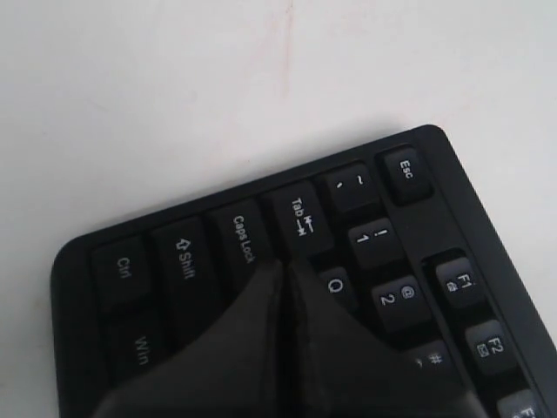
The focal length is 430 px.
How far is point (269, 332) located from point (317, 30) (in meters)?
0.146

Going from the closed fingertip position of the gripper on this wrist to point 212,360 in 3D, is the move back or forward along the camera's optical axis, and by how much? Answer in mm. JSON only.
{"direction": "back", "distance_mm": 55}

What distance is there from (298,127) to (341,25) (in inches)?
2.10

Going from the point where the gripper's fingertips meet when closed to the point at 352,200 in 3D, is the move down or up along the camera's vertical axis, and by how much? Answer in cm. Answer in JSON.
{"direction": "up", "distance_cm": 3.1}

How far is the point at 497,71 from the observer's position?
0.590 ft

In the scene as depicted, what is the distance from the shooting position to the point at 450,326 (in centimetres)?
12.5

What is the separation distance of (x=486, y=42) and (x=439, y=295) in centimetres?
11.8

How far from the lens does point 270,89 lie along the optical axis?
176mm

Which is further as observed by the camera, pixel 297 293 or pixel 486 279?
pixel 486 279

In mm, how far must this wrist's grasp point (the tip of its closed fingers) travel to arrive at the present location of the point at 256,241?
24

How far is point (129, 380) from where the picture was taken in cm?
12.3

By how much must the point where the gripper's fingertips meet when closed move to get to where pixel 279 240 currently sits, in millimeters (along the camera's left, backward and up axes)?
(1, -14, 18)

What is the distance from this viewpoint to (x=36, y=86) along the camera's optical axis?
175 millimetres

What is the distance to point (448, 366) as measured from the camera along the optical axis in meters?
0.121

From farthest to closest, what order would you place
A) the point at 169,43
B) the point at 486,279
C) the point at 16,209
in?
the point at 169,43, the point at 16,209, the point at 486,279

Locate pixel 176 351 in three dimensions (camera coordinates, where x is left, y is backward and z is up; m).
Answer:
(0.029, -0.124, -0.046)

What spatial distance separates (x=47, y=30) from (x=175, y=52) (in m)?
0.056

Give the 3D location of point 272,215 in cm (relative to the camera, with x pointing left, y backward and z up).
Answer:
(0.2, -13.7, -0.8)

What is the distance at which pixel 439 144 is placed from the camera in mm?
147

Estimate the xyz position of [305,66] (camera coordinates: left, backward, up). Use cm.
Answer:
(-1.2, -18.0, 5.2)

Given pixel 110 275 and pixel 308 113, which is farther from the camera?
pixel 308 113

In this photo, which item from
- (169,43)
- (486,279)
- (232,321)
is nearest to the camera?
(232,321)

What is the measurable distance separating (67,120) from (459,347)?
6.28 inches

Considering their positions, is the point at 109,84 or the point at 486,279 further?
the point at 109,84

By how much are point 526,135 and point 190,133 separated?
5.19 inches

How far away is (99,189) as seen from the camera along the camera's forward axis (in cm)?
16.1

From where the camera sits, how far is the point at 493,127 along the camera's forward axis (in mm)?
171
